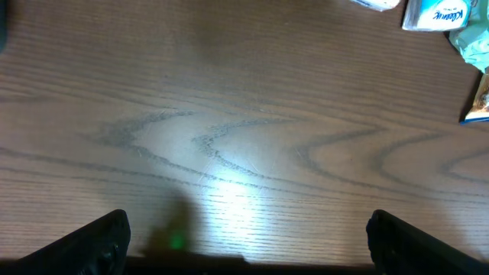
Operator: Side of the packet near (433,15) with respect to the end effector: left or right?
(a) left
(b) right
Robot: b
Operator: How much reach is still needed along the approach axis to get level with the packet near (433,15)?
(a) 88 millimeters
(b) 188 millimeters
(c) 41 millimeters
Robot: b
